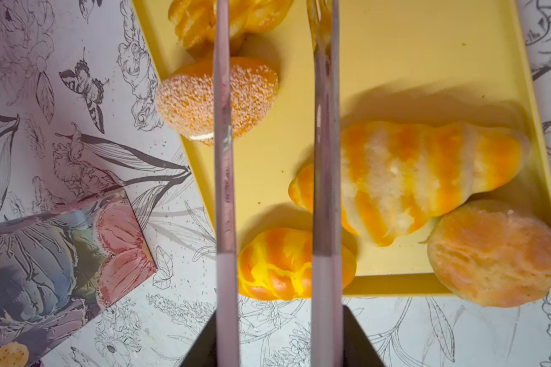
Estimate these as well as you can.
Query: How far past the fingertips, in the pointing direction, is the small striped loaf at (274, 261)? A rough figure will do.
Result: 11 centimetres
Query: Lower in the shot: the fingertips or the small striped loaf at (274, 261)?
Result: The fingertips
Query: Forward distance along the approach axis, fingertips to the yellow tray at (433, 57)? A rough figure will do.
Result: 13 centimetres
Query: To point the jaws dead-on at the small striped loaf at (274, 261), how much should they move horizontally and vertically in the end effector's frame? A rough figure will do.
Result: 1 centimetre to the left / 9 centimetres down
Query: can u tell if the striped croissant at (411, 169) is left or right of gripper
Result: Right
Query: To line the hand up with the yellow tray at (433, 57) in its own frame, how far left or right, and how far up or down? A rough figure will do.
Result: 10 centimetres to the right; 6 centimetres up
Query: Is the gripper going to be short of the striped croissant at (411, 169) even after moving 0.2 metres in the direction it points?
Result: No
